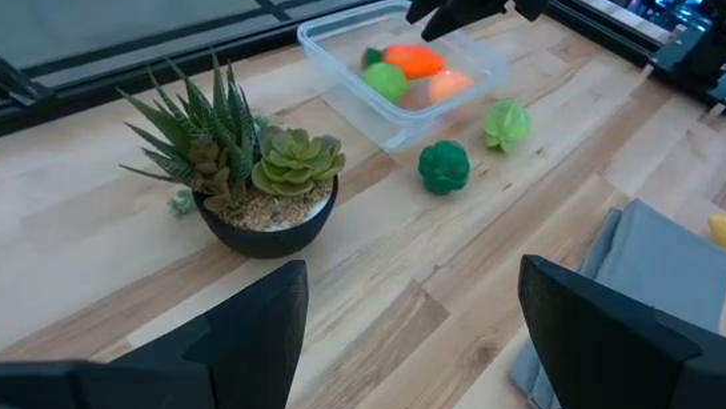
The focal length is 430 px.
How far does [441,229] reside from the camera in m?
0.382

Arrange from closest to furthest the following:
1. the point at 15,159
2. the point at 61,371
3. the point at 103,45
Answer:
the point at 61,371 < the point at 15,159 < the point at 103,45

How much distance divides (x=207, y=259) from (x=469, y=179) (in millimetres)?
255

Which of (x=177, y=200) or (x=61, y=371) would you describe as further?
(x=177, y=200)

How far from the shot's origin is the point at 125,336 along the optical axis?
28.3 cm

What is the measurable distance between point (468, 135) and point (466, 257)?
16.3 cm

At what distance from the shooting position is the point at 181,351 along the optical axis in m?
0.063

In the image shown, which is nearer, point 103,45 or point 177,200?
point 177,200

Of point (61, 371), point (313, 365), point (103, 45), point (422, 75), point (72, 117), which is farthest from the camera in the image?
point (103, 45)

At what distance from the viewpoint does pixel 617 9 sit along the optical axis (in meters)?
0.765

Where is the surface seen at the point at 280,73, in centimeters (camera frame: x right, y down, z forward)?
(-9.3, -14.7, 48.6)

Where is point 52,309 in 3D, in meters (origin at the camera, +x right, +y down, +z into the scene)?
(-0.205, 0.069, 0.287)

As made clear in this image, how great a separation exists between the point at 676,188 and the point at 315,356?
0.441m

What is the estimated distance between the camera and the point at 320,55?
402 millimetres

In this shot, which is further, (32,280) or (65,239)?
(65,239)

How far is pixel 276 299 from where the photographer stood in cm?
8.3

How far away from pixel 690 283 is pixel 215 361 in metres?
0.421

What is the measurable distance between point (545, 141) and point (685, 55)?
0.331 m

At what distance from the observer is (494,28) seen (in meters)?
0.649

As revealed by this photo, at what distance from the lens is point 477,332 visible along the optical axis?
325mm

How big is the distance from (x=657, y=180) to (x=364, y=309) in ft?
1.249

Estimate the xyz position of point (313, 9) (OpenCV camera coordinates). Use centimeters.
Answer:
(-27.2, -107.6, 237.5)

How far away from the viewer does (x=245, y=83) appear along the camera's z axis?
0.466m
